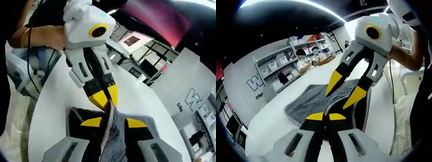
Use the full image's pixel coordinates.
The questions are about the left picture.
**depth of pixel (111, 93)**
14.6 cm

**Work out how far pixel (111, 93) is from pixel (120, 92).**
25.7 cm

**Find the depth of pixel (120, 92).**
39.5 cm

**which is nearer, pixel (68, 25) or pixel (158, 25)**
pixel (68, 25)

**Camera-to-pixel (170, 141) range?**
32.9 cm

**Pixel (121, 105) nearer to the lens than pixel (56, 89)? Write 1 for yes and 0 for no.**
0

